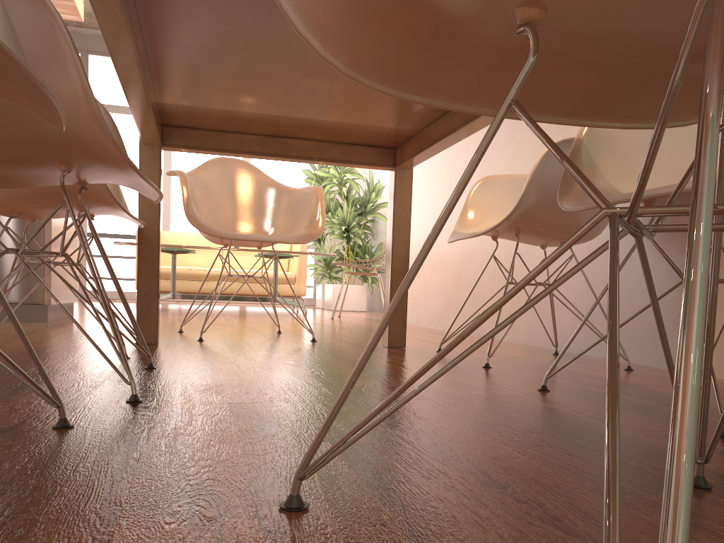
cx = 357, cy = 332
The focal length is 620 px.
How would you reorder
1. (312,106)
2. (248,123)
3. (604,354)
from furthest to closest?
1. (604,354)
2. (248,123)
3. (312,106)

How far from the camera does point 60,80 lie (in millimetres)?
1052

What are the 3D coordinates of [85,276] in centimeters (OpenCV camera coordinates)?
(-60, -12, 137)

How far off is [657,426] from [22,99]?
108 cm

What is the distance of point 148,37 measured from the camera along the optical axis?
56.8 inches

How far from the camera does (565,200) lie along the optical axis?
57.2 inches

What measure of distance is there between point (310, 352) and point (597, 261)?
1.19m

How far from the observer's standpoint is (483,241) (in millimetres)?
3427

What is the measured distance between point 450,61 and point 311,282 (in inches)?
323

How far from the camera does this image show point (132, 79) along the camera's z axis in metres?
1.51

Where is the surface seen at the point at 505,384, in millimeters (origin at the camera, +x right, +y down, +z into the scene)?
(366, 131, 1548)

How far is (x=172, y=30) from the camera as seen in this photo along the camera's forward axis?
1400 millimetres

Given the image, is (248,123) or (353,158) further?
(353,158)

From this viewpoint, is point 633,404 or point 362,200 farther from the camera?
point 362,200

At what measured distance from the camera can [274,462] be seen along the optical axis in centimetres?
77

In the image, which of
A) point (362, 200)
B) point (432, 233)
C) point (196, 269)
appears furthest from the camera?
point (362, 200)

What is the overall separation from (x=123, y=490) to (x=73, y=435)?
27 centimetres

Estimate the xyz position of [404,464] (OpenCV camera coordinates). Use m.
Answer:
(0.06, 0.17, 0.79)

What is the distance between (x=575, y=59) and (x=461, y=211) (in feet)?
6.15

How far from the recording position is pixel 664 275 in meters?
2.09

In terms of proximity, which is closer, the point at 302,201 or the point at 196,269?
the point at 302,201

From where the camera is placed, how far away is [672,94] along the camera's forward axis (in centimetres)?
34

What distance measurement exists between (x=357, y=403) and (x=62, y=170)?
0.72 metres
